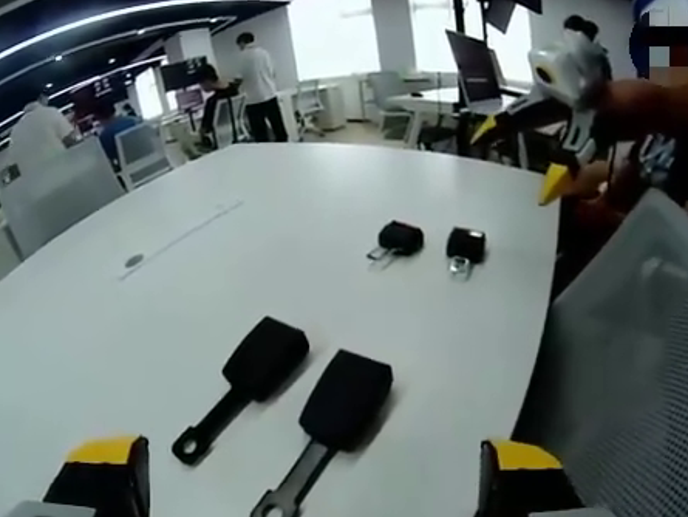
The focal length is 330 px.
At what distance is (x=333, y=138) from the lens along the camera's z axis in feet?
12.598

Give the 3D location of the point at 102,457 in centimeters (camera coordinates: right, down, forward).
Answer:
(-6.9, 5.7, 6.3)

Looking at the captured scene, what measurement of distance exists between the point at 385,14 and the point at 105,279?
487.0cm

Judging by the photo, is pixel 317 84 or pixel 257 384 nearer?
pixel 257 384

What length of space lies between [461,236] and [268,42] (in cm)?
578.4

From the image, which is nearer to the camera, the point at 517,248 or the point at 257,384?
the point at 257,384

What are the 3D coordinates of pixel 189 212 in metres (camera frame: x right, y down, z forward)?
(-0.331, -0.104, 0.648)

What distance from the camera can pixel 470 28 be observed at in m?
2.857

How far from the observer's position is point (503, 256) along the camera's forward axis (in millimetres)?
398

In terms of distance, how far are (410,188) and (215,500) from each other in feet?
1.886

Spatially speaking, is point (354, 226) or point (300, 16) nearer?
point (354, 226)

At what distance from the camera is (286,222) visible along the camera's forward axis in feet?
1.772

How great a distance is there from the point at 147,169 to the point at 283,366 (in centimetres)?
266.4

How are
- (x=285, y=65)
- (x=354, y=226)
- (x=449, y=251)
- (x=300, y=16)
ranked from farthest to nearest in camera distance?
(x=285, y=65), (x=300, y=16), (x=354, y=226), (x=449, y=251)

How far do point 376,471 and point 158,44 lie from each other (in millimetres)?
7040

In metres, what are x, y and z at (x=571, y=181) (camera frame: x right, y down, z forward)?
(0.233, -0.081, 0.269)

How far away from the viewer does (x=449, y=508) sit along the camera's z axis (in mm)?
165

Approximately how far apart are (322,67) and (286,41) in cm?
84.8

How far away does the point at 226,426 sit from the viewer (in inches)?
9.27

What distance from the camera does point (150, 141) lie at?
2228mm

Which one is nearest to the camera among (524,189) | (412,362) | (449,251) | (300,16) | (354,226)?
(412,362)

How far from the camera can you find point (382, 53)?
4009 millimetres

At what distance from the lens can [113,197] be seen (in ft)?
3.138
